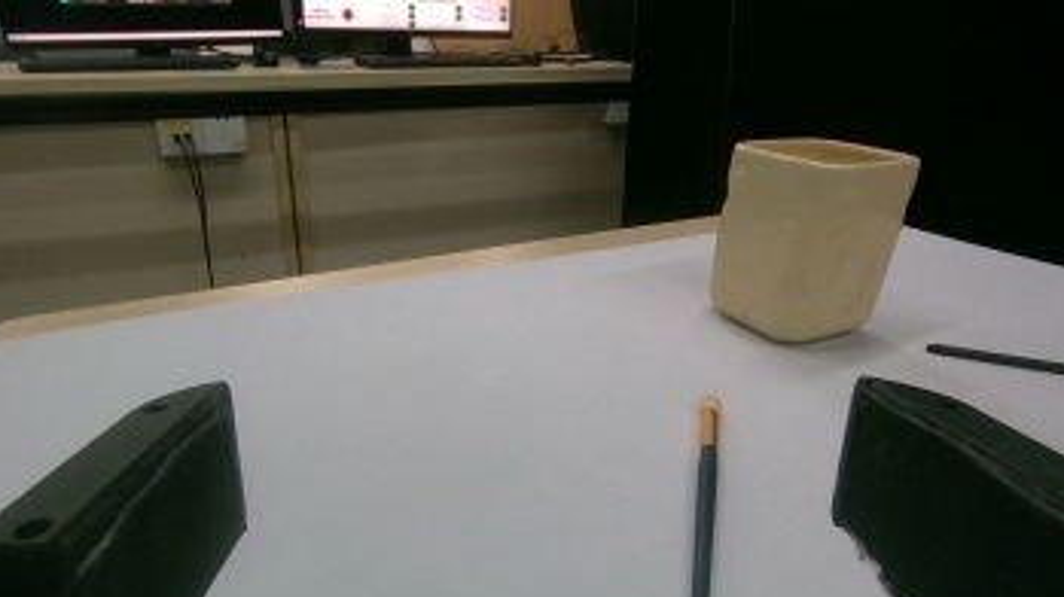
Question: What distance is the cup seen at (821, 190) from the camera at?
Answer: 14.3 in.

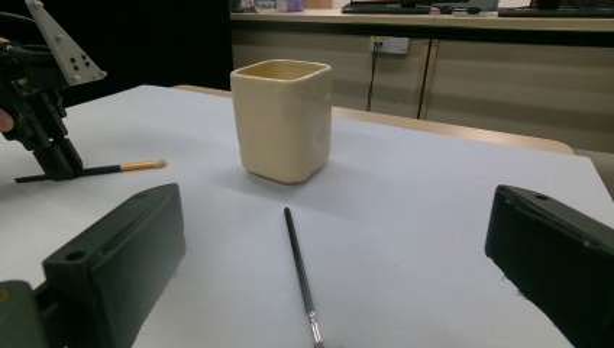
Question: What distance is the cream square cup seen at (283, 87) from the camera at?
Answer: 10.7 in.

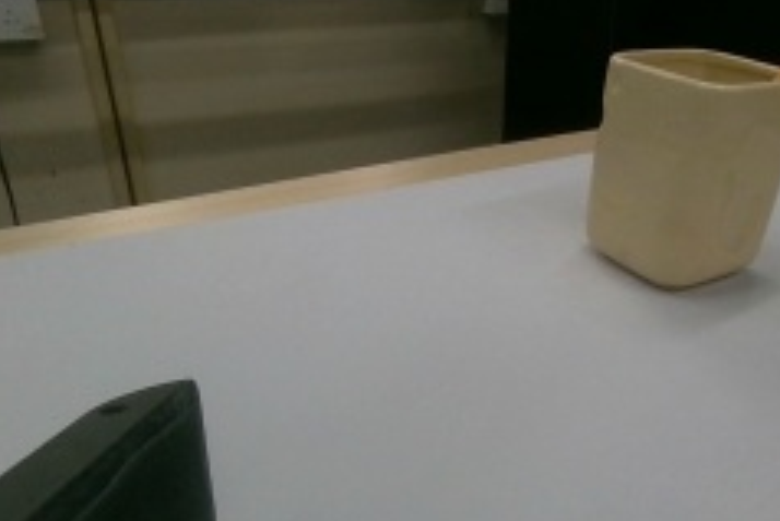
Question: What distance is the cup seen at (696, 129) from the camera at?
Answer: 13.4 in.

